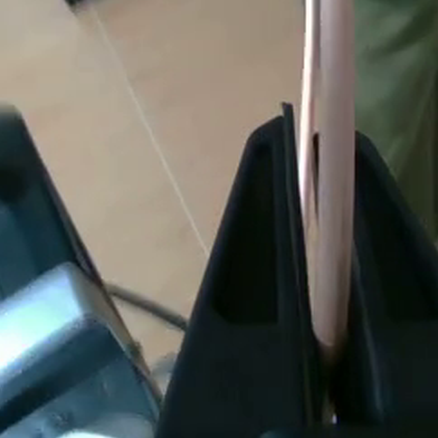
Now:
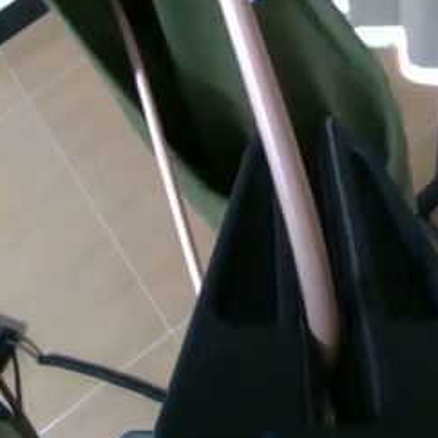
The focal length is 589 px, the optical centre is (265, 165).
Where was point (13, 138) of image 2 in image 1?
[96, 85]
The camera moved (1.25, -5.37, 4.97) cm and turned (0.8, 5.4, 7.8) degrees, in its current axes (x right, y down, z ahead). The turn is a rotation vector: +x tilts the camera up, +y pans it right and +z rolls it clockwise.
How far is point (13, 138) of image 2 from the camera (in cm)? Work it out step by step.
Same point in image 1: (96, 85)
Lens distortion: small
With the camera's turn undone = (96, 85) rotated by (-0.8, -5.4, -7.8) degrees = (25, 119)
Shift in y = 119 − 138 = -19 px
Pixels from centre = 119 − 165 = -46 px
Depth = (focal length × move down − pixels from centre × move ahead) / shift = (589 × (-5.37) − (-46) × 4.97) / (-19) = (-3162.93 − (-228.62)) / (-19) = -2934.31 / (-19) = 154.4 cm
